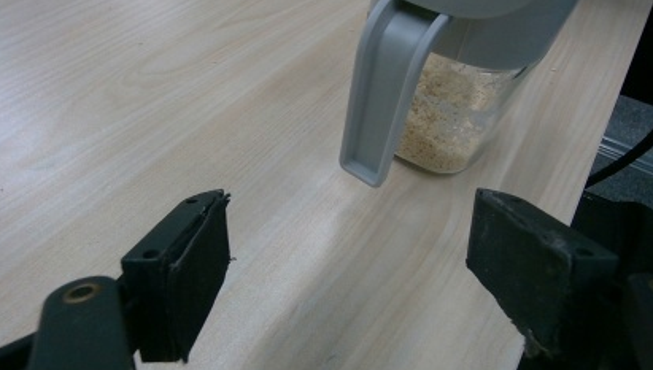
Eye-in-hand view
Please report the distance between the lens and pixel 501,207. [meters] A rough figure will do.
0.09 meters.

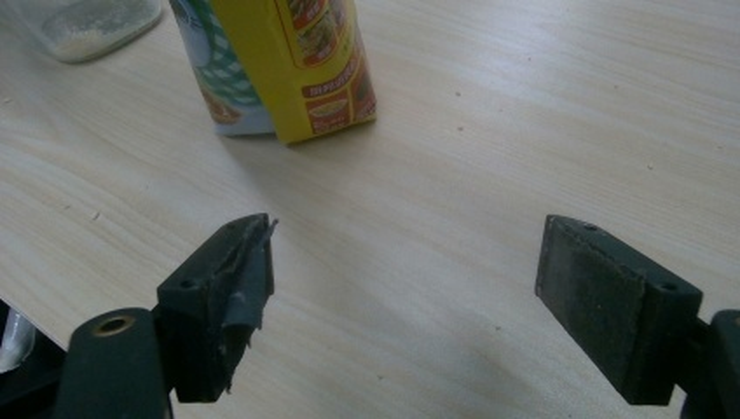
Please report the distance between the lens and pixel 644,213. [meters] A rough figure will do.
0.16 meters.

